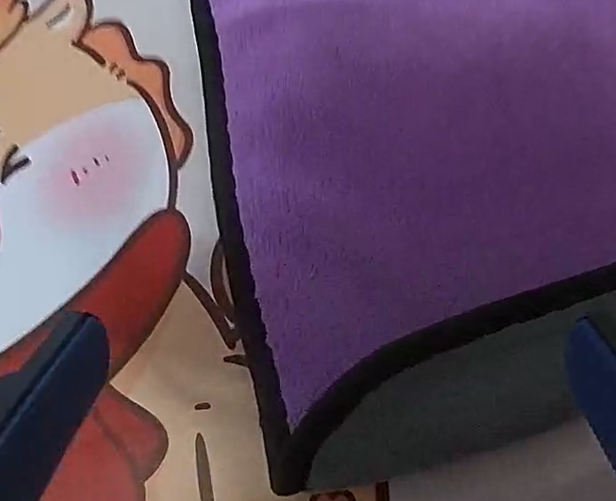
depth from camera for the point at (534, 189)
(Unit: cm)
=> 16.7 cm.
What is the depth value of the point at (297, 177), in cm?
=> I'd say 17.2 cm.
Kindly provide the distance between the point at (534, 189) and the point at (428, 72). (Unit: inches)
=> Close to 2.1 in.
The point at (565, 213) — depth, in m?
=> About 0.164 m from the camera.
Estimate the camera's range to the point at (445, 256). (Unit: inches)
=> Roughly 6.4 in.
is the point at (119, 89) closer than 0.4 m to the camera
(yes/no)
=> Yes.
